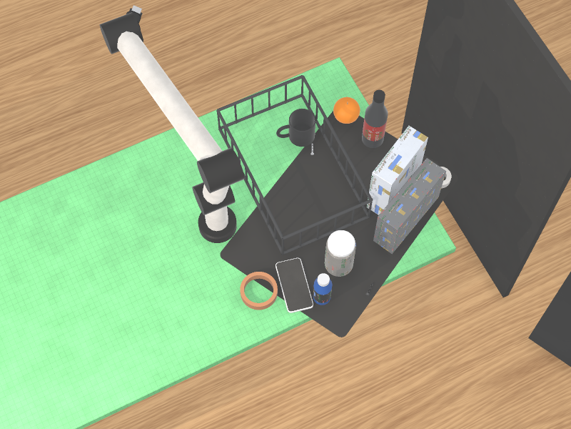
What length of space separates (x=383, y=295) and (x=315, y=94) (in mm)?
804

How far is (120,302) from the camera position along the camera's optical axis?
280.7cm

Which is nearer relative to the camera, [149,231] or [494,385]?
[149,231]

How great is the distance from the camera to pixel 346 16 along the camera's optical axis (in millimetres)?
4006

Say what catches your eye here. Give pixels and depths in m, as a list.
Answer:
- phone (294, 285): 2.818 m

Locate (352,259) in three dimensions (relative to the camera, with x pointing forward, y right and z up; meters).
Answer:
(2.769, 0.170, -0.113)

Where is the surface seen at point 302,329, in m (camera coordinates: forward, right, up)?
(3.503, 0.056, -0.366)

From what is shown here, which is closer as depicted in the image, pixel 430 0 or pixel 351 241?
pixel 351 241

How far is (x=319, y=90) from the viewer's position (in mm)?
3073

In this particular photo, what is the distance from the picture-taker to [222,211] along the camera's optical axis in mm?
2761

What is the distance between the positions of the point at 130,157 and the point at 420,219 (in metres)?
0.799

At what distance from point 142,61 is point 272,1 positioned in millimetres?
1548

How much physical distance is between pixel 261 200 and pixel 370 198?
282 mm

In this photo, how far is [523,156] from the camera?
2948 mm

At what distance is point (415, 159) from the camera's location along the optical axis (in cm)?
279.9

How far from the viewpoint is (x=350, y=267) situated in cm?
280.0

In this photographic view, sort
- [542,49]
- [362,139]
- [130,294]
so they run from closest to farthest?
[542,49], [130,294], [362,139]

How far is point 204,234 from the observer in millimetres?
2852
